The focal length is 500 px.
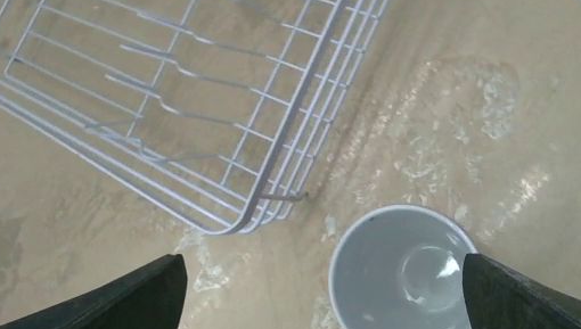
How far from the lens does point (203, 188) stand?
0.43m

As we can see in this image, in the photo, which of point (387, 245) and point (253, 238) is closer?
point (387, 245)

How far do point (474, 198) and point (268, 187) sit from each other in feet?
0.53

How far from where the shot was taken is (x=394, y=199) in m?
0.36

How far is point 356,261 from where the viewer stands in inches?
10.98

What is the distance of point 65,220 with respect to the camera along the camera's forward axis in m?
0.49

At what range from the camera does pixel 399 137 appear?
14.55 inches

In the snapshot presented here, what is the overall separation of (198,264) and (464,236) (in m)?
0.25

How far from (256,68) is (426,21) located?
0.488 feet

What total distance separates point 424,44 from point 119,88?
296 mm

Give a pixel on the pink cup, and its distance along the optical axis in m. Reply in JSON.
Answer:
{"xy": [402, 287], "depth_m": 0.343}

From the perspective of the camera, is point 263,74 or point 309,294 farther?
point 263,74

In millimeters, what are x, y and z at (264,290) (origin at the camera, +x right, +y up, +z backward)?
(-19, -98, -393)

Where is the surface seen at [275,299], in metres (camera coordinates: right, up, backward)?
(-0.011, -0.104, -0.388)

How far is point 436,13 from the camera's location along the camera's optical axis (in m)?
0.37

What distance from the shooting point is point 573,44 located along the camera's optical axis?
32.9 centimetres

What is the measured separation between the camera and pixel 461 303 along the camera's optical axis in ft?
1.08

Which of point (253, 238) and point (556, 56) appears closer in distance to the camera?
point (556, 56)

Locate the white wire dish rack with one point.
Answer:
[166, 33]
